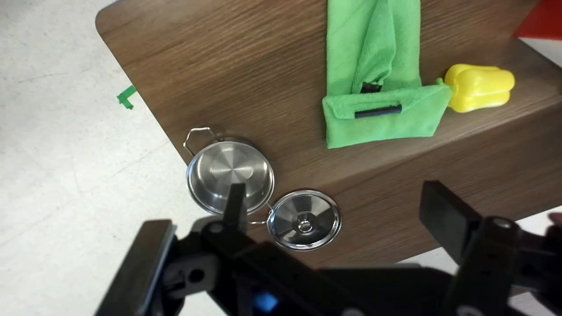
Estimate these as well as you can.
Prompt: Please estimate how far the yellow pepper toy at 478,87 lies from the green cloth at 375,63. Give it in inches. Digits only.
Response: 3.9

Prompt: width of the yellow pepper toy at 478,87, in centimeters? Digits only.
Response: 5.6

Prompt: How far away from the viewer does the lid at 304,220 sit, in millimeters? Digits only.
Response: 424

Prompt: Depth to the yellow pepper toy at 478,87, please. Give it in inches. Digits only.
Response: 11.8

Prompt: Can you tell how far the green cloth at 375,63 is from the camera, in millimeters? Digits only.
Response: 305

